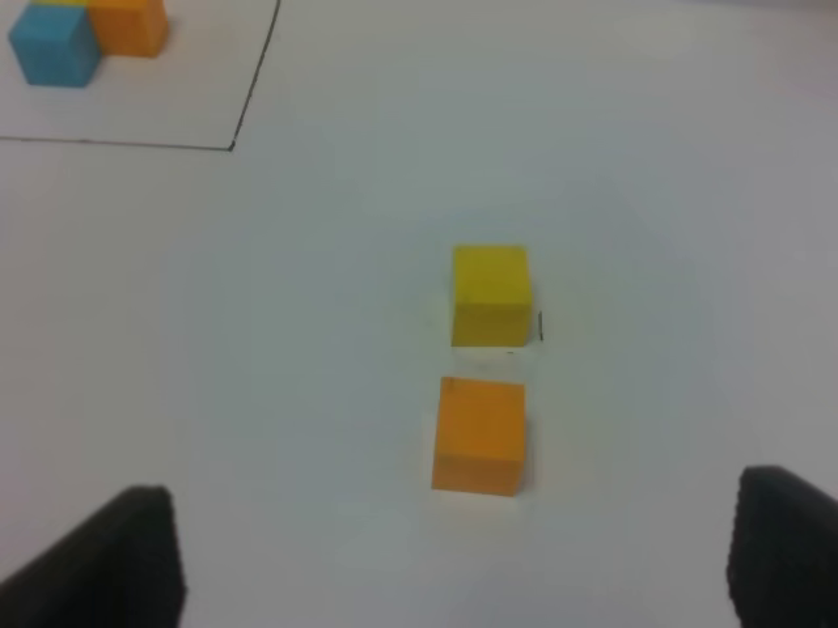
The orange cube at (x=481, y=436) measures 41mm across.
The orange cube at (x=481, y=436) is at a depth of 356mm.
